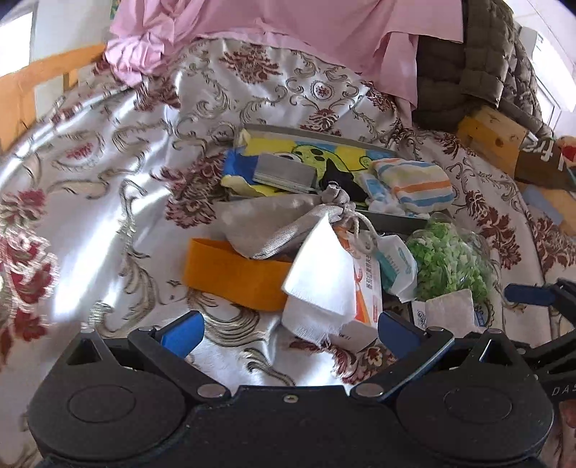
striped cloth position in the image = (410, 184)
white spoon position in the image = no white spoon in view
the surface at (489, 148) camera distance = 0.57 metres
